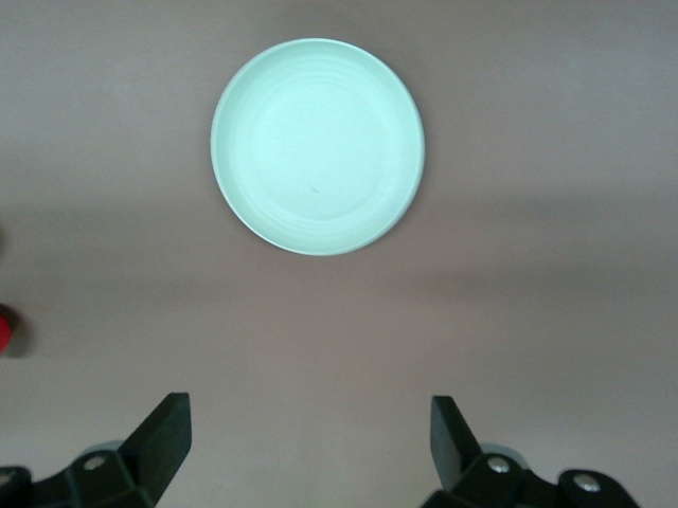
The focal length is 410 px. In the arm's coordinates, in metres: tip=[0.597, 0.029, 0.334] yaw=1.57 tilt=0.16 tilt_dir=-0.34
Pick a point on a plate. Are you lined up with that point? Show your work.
Plate: at (319, 132)
Going straight down, the gripper lands at: (344, 233)
Gap right in the picture ~ -0.027 m
Gap up in the picture ~ 0.112 m
Picture right, in the arm's axes = (cos(yaw), sin(yaw)) = (cos(1.57), sin(1.57)) = (0.001, 1.000)
Picture up, in the arm's axes = (-sin(yaw), cos(yaw)) = (-1.000, 0.001)
Move = gap right * picture right + gap up * picture up = -0.027 * (0.001, 1.000) + 0.112 * (-1.000, 0.001) = (-0.112, -0.027) m
New position = tip + move = (0.597, 0.029) + (-0.112, -0.027) = (0.485, 0.002) m
Distance to move = sqrt((-0.112)**2 + (-0.027)**2) = 0.115 m
Lined up (within 0.02 m)? 0.115 >= 0.02, so no
